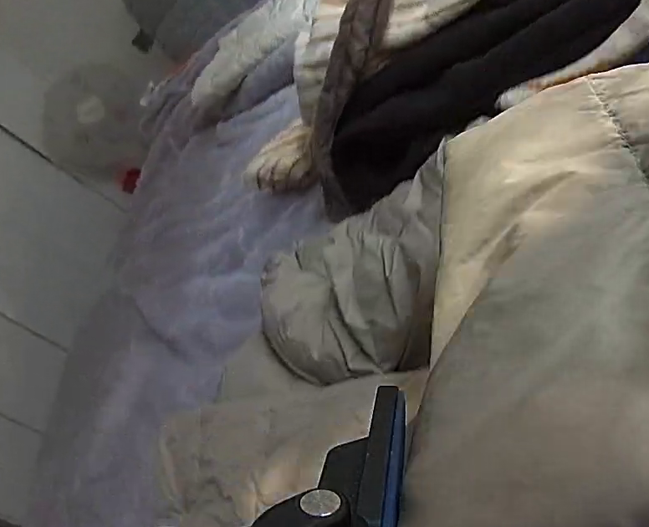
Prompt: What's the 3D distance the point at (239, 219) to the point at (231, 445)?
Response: 43.5cm.

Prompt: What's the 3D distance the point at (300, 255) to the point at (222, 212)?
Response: 45.7cm.

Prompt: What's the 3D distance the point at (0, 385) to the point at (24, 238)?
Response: 61.9cm.

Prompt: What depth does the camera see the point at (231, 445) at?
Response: 34.2cm.

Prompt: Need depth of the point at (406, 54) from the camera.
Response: 35.9cm.

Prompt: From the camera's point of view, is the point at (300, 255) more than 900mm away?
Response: No.

